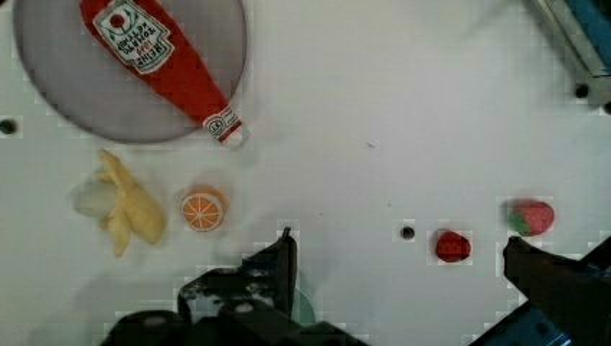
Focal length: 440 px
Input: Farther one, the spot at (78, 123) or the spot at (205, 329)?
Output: spot at (78, 123)
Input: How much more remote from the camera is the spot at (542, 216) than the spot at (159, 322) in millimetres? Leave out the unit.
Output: 360
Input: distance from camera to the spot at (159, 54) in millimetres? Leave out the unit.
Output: 369
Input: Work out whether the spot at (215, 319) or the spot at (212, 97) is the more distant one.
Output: spot at (212, 97)
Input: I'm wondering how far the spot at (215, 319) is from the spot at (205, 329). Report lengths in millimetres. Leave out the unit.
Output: 5
